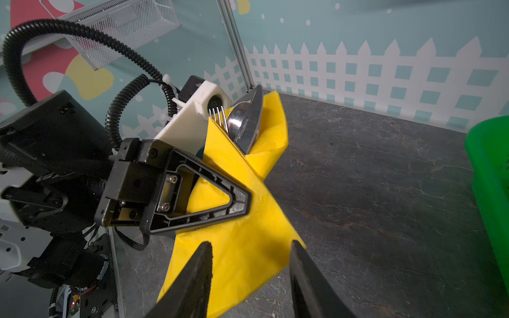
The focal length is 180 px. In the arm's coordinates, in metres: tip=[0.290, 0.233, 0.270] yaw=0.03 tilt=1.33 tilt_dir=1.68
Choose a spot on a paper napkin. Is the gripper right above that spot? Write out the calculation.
Paper napkin: pixel (239, 275)
Where the gripper would land: (262, 272)
Offset right in the image: about -0.017 m
Offset up in the image: about 0.002 m
Image right, in the arm's axes = (cos(yaw), sin(yaw)) = (cos(0.03), sin(0.03)) = (1.000, 0.030)
Image up, in the arm's axes = (-sin(yaw), cos(yaw)) = (-0.030, 1.000)
Move = offset right * image right + offset up * image up = -0.017 * (1.000, 0.030) + 0.002 * (-0.030, 1.000) = (-0.017, 0.001) m
New position = tip + move = (0.290, 0.233) + (-0.017, 0.001) = (0.273, 0.234) m
Distance to move = sqrt((-0.017)^2 + 0.001^2) = 0.017 m
Lined up (within 0.02 m)? 0.017 < 0.02, so yes
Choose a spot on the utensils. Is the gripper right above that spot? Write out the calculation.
Utensils: pixel (239, 124)
Where the gripper would land: (262, 272)
Offset right in the image: about -0.003 m
Offset up in the image: about 0.095 m
Image right, in the arm's axes = (cos(yaw), sin(yaw)) = (cos(0.03), sin(0.03)) = (1.000, 0.030)
Image up, in the arm's axes = (-sin(yaw), cos(yaw)) = (-0.030, 1.000)
Move = offset right * image right + offset up * image up = -0.003 * (1.000, 0.030) + 0.095 * (-0.030, 1.000) = (-0.006, 0.095) m
New position = tip + move = (0.290, 0.233) + (-0.006, 0.095) = (0.284, 0.328) m
Distance to move = sqrt((-0.006)^2 + 0.095^2) = 0.095 m
Lined up (within 0.02 m)? 0.095 >= 0.02, so no
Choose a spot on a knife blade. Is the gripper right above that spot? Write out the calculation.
Knife blade: pixel (252, 115)
Where the gripper would land: (262, 272)
Offset right in the image: about 0.010 m, ignoring height (the point only appears left of the landing spot because of the viewpoint)
Offset up in the image: about 0.096 m
Image right, in the arm's axes = (cos(yaw), sin(yaw)) = (cos(0.03), sin(0.03)) = (1.000, 0.030)
Image up, in the arm's axes = (-sin(yaw), cos(yaw)) = (-0.030, 1.000)
Move = offset right * image right + offset up * image up = 0.010 * (1.000, 0.030) + 0.096 * (-0.030, 1.000) = (0.007, 0.096) m
New position = tip + move = (0.290, 0.233) + (0.007, 0.096) = (0.297, 0.329) m
Distance to move = sqrt(0.007^2 + 0.096^2) = 0.096 m
Lined up (within 0.02 m)? 0.096 >= 0.02, so no
